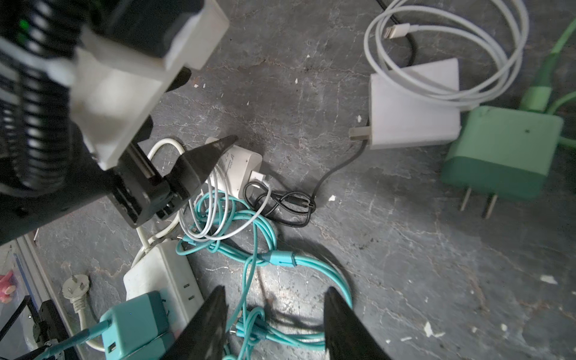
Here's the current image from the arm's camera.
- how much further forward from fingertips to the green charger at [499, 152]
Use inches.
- 1.9 inches
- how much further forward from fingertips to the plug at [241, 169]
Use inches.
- 4.6 inches
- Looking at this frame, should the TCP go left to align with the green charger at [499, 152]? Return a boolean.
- false
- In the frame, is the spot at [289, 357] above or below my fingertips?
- below
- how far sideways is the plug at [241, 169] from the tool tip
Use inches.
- 1.2 inches left
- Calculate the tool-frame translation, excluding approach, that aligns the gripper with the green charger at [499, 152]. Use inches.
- 5.2 inches right, 1.9 inches up
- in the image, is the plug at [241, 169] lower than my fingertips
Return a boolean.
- false
